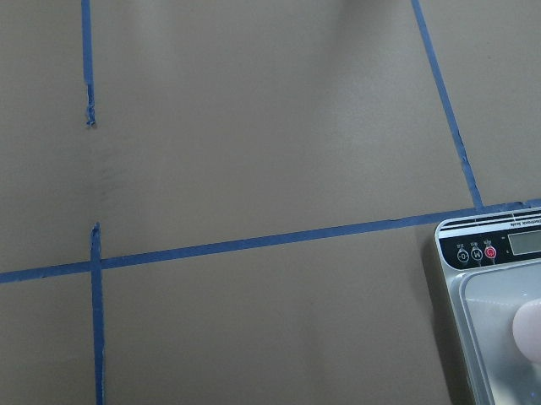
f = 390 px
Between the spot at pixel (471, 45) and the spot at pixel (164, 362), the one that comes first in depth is the spot at pixel (164, 362).
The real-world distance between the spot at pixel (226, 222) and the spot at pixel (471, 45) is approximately 0.369 m.
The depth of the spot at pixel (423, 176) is 0.429 m.
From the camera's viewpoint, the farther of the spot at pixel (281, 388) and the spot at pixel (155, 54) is the spot at pixel (155, 54).
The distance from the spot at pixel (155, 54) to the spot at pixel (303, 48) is 0.170 m.
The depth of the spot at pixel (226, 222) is 0.400 m.
